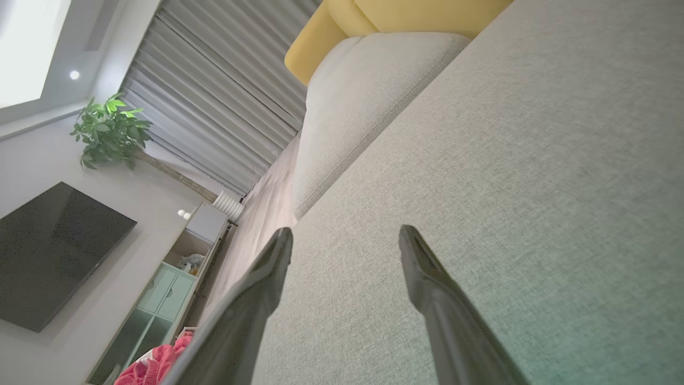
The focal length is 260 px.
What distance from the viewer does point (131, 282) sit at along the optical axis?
2254 millimetres

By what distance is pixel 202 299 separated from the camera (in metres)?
2.46

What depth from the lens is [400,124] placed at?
0.35m

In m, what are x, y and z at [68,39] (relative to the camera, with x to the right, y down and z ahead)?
(-2.668, -1.700, 2.383)

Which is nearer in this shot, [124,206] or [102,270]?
[102,270]

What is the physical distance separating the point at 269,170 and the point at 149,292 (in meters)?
2.09

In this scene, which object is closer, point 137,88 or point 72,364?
point 72,364

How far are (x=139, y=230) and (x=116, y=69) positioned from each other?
6.741 ft

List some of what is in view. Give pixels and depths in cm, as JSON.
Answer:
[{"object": "cabinet", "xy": [171, 283], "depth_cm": 212.8}, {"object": "garment", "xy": [152, 366], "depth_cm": 44.6}, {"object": "TV", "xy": [53, 251], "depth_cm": 189.3}, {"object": "plant", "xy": [109, 131], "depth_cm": 257.3}]

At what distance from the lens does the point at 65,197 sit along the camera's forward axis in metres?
2.21

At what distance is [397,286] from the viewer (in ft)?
0.62

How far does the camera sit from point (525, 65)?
0.22 meters

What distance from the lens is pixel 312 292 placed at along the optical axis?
10.63 inches

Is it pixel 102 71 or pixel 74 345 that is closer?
pixel 74 345

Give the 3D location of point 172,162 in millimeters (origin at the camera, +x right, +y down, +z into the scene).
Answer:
(-2337, -717, 3605)

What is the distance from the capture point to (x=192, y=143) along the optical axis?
362.3cm

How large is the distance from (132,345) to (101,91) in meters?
3.17

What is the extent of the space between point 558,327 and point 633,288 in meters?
0.03
